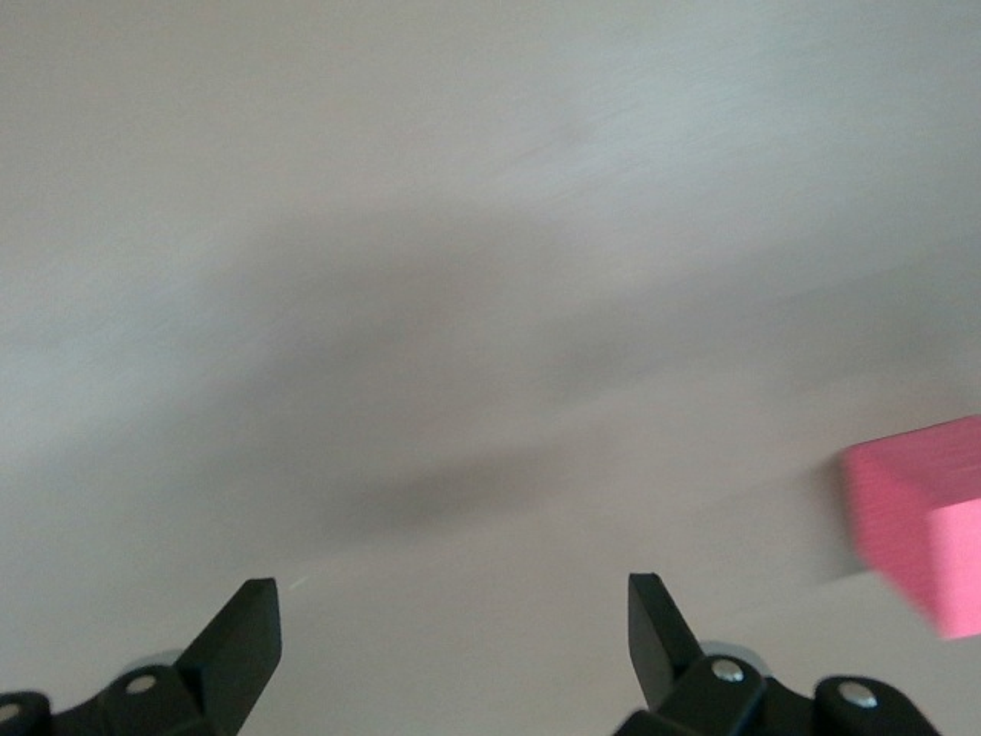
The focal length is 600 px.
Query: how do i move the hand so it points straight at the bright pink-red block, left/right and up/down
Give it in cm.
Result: 18.2 cm right, 0.6 cm up
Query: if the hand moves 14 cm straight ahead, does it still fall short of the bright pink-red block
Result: No
